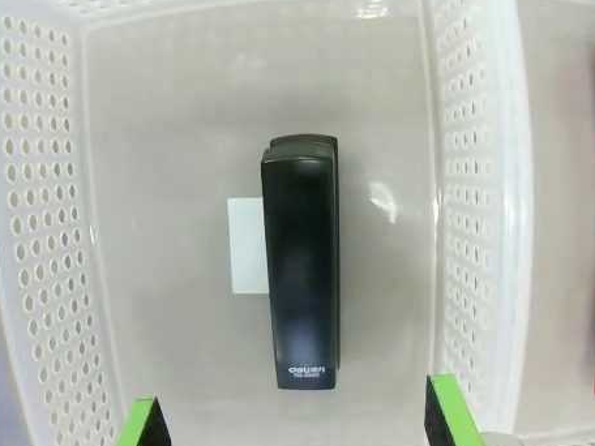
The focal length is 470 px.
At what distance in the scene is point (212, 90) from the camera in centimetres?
23.3

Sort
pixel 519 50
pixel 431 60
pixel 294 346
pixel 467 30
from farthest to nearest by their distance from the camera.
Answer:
pixel 431 60, pixel 294 346, pixel 467 30, pixel 519 50

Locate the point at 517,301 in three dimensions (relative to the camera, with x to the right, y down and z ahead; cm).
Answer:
(8.2, 2.8, 16.2)

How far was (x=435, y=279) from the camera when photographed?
0.24 metres

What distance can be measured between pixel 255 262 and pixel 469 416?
150 millimetres

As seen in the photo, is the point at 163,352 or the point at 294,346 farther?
the point at 163,352

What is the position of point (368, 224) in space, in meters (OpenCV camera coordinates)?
(0.036, 0.001, 0.237)

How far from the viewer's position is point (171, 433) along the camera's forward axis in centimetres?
25.8

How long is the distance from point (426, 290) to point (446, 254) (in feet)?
0.07

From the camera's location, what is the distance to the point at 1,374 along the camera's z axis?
1.27 m

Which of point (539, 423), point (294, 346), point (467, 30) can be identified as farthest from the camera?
point (539, 423)

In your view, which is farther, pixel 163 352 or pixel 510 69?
pixel 163 352

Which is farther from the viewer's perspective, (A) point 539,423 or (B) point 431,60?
(A) point 539,423

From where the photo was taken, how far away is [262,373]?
25.0cm

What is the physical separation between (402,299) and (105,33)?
21.5 centimetres

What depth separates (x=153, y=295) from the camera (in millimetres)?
248

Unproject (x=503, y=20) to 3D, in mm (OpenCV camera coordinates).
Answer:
(76, -75, 152)

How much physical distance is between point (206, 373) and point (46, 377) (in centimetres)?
9.0

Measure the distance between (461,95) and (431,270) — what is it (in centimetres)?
9.1

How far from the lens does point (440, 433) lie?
115 mm

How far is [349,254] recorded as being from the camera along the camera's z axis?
0.24 meters

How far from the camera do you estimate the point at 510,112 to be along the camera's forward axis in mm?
156

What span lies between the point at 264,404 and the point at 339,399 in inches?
1.69
